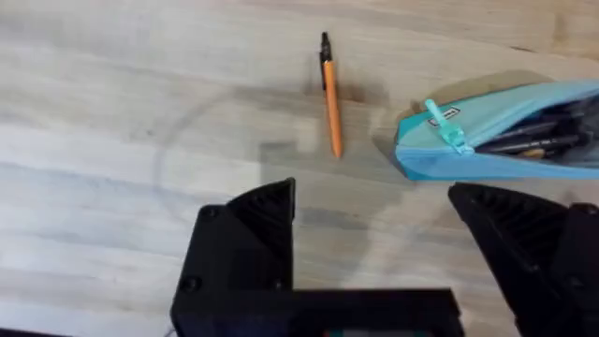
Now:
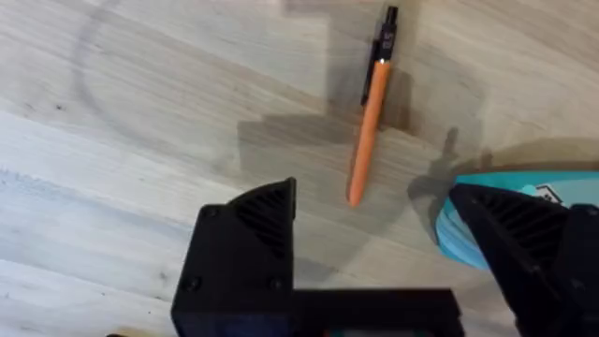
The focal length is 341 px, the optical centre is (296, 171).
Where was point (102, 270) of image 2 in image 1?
[179, 244]
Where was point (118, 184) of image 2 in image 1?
[185, 176]
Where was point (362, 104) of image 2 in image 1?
[324, 90]
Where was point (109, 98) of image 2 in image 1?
[176, 121]
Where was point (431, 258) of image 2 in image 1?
[406, 188]
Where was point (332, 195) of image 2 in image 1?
[323, 154]
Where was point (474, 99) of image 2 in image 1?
[392, 72]
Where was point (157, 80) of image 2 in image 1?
[203, 104]
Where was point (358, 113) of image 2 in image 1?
[324, 96]
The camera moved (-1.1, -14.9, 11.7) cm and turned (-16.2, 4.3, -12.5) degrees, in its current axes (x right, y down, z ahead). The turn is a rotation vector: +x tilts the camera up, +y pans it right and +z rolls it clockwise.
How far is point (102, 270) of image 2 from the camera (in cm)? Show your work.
In image 1: (179, 244)
Lens distortion: small
With the camera's turn undone = (179, 244) rotated by (16.2, -4.3, 12.5) degrees = (148, 118)
Disparity in y = 118 − 270 = -152 px
Pixels from centre = 118 − 171 = -53 px
Depth = (focal length × move down − pixels from centre × move ahead) / disparity = (341 × (-14.9) − (-53) × 11.7) / (-152) = (-5080.9 − (-620.1)) / (-152) = -4460.8 / (-152) = 29.3 cm
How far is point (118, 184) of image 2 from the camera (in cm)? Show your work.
In image 1: (185, 176)
Lens distortion: small
With the camera's turn undone = (185, 176) rotated by (16.2, -4.3, 12.5) degrees = (163, 47)
Disparity in y = 47 − 184 = -137 px
Pixels from centre = 47 − 171 = -124 px
Depth = (focal length × move down − pixels from centre × move ahead) / disparity = (341 × (-14.9) − (-124) × 11.7) / (-137) = (-5080.9 − (-1450.8)) / (-137) = -3630.1 / (-137) = 26.5 cm
